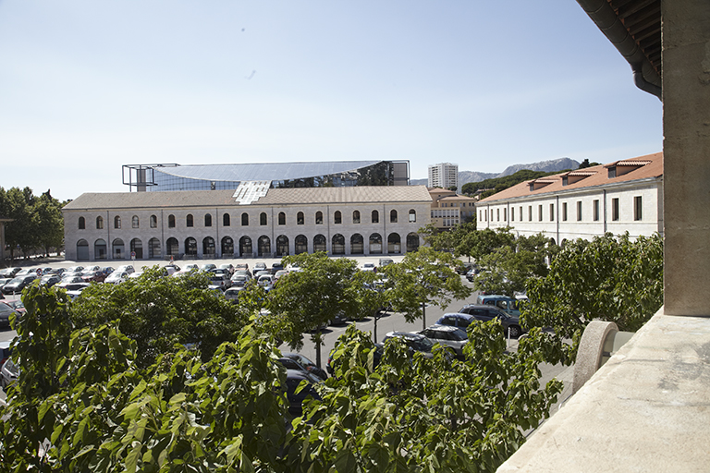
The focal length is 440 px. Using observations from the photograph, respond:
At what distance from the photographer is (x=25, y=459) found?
176 inches

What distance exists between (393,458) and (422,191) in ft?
211

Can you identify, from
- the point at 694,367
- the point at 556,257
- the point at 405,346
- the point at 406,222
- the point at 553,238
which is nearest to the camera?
the point at 694,367

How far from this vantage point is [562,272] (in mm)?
9961

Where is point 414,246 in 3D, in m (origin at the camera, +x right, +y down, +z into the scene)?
(8.60, 1.40, 63.62)

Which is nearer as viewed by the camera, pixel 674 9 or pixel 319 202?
pixel 674 9

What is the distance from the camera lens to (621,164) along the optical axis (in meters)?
31.8

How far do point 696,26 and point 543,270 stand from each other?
22.2m

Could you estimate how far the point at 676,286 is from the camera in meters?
3.68

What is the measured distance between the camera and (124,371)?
16.5 feet

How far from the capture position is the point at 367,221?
210ft

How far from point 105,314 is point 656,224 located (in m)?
29.4

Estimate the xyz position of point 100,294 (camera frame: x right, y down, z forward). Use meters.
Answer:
(-6.10, 1.38, 10.58)

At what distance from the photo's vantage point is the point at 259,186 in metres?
73.0

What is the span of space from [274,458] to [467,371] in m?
4.42

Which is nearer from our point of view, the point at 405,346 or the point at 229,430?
the point at 229,430

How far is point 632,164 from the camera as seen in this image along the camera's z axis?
3162 centimetres

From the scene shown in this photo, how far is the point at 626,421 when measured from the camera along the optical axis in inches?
70.7

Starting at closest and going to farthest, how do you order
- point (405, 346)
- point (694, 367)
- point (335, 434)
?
point (694, 367) → point (335, 434) → point (405, 346)

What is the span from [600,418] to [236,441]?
6.63 ft

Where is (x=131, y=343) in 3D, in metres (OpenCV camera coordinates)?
(-2.88, 1.38, 5.69)

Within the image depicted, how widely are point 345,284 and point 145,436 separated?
13.6m

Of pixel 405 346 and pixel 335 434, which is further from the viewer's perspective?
pixel 405 346
